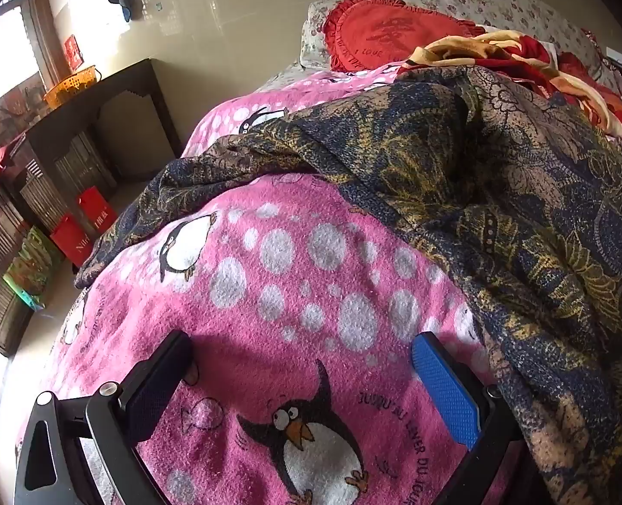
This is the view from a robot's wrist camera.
Q1. what is distance of pixel column 320, row 96 to the camera
(Unit: cm) No need to be exact. Say it as you would aloud.
A1. Twenty-two centimetres

Q2. what is distance of pixel column 379, row 266 to the camera
(Unit: cm) No need to be exact. Say it as you would aloud.
A2. Twelve centimetres

Q3. what is distance of pixel column 414, row 281 to the camera
(Unit: cm) No need to be exact. Say it as you would aloud.
A3. Eleven centimetres

Q4. what is distance of pixel column 440, row 381 to the camera
(Unit: cm) No need to be exact. Say it as you would aloud.
A4. Eight centimetres

Q5. what is distance of pixel column 149, row 142 to the camera
(Unit: cm) No need to be exact. Say it as you would aloud.
A5. One hundred forty-one centimetres

Q6. what is distance of pixel column 179, row 127 to the camera
(Unit: cm) No need to be exact. Say it as you would aloud.
A6. One hundred thirty-four centimetres

